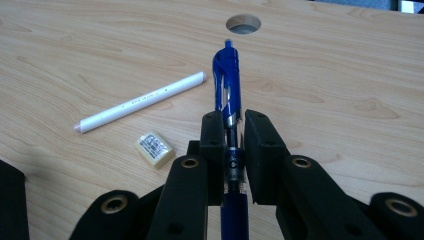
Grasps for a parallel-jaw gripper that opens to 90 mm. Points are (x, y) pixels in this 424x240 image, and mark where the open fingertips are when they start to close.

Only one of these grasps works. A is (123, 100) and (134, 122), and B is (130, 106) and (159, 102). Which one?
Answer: A

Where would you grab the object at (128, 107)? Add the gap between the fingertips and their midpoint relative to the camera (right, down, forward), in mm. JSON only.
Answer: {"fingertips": [[142, 92], [148, 117]], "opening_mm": 38, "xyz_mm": [-72, -16, 235]}

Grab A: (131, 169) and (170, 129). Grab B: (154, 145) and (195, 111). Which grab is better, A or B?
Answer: A

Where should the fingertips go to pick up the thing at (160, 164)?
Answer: [[136, 167], [173, 135]]

